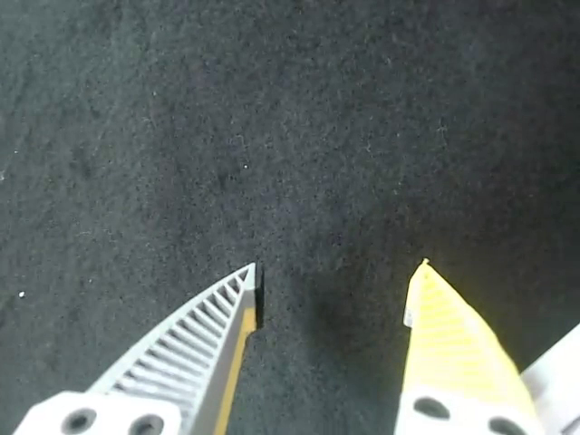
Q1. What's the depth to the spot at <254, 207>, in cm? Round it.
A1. around 14 cm

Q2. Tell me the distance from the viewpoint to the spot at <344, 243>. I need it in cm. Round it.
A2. around 13 cm

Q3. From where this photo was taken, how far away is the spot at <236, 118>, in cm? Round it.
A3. around 15 cm

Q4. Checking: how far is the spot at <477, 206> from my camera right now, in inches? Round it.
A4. around 5 in

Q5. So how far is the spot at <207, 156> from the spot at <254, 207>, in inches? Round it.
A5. around 1 in

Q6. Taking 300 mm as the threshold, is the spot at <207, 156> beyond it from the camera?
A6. no

